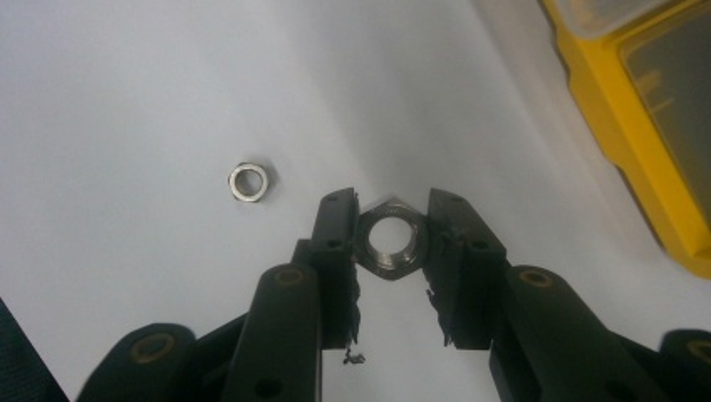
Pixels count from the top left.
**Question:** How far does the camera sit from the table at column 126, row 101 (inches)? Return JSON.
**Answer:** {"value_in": 8.0}

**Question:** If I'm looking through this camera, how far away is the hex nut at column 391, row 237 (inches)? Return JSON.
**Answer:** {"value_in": 8.4}

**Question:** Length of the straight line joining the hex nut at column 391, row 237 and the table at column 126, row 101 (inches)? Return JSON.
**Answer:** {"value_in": 6.6}

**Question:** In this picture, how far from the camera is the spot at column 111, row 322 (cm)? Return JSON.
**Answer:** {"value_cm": 20.6}

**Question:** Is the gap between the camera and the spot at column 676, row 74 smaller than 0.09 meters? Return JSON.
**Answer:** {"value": false}

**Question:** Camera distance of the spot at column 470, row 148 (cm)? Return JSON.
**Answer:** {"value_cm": 21.3}

